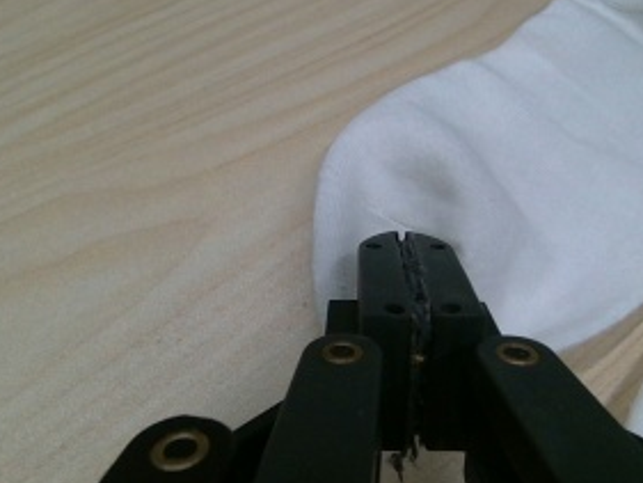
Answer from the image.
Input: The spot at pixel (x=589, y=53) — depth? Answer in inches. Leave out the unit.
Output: 6.2
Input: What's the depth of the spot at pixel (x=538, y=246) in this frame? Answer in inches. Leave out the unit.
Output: 4.3
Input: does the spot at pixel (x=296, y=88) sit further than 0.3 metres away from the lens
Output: No
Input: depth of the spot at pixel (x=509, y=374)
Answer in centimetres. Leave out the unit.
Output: 6.3
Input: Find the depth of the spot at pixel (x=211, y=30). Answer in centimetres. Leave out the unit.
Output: 16.4
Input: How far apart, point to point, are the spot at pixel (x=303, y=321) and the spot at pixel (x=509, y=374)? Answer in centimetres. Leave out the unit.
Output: 5.7
